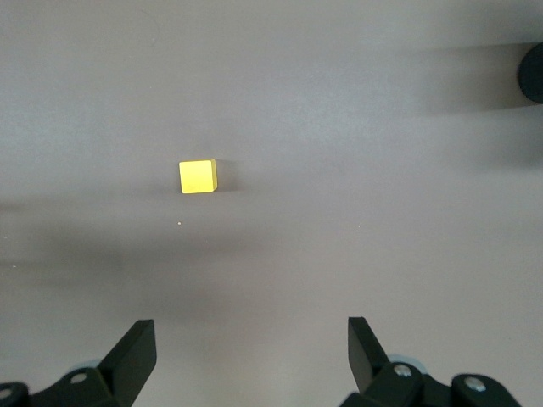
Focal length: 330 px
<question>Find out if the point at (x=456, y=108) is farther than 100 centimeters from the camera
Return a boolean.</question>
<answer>false</answer>
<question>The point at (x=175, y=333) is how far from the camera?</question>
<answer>61.1 centimeters</answer>
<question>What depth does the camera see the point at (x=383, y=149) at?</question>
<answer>54.7 centimeters</answer>
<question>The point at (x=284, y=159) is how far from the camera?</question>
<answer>55.3 centimeters</answer>
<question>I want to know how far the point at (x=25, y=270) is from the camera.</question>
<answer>59.4 centimeters</answer>
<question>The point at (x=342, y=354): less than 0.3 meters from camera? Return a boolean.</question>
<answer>false</answer>
